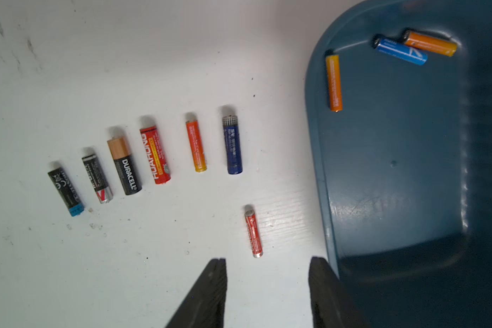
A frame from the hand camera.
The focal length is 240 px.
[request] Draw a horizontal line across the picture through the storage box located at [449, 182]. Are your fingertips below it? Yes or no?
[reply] Yes
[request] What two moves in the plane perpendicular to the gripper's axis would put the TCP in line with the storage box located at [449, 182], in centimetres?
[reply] 16.8 cm right and 5.0 cm down
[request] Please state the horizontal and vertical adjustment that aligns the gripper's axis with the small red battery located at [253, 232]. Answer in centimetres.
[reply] 1.6 cm left and 8.8 cm down
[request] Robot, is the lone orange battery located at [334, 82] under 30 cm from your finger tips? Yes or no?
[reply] Yes
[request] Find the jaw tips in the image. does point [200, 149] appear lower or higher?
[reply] Higher
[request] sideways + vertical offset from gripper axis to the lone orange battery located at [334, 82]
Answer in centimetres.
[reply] 5.2 cm right and 3.7 cm up
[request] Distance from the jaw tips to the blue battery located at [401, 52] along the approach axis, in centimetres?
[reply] ~13.6 cm
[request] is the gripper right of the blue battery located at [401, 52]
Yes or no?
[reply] No
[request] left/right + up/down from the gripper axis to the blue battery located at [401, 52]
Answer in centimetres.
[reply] 10.5 cm right and 5.8 cm up
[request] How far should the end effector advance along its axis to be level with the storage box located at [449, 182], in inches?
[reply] ~4.6 in
